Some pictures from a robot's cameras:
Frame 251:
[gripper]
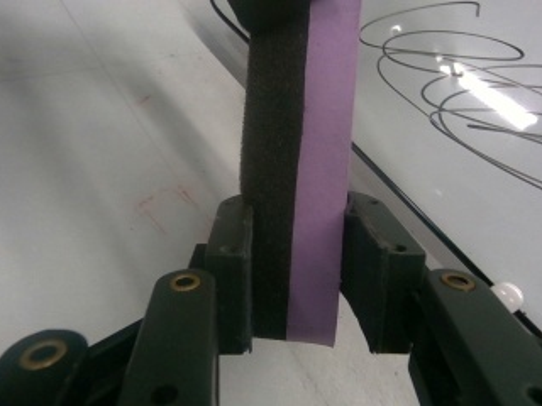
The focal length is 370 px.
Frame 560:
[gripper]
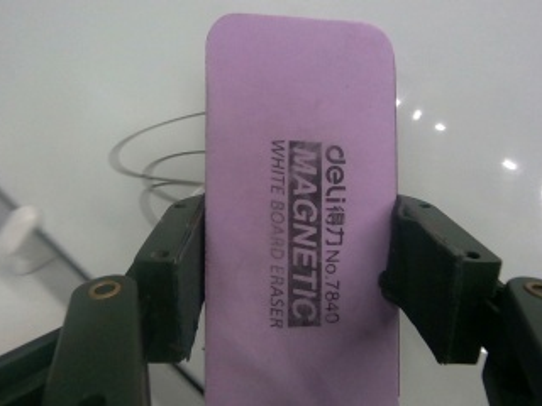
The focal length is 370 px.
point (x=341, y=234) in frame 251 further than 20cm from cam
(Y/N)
N
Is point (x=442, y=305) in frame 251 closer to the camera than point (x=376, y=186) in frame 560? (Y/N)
Y
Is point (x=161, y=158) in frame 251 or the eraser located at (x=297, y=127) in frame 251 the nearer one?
the eraser located at (x=297, y=127) in frame 251
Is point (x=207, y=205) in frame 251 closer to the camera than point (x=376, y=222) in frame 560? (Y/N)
N
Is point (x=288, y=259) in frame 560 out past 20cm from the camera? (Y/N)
N
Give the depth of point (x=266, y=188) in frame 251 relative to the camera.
~9.7cm
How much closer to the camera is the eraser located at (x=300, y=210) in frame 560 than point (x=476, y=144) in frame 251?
9.0cm
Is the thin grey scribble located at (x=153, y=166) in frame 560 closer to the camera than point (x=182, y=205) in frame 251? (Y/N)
Y
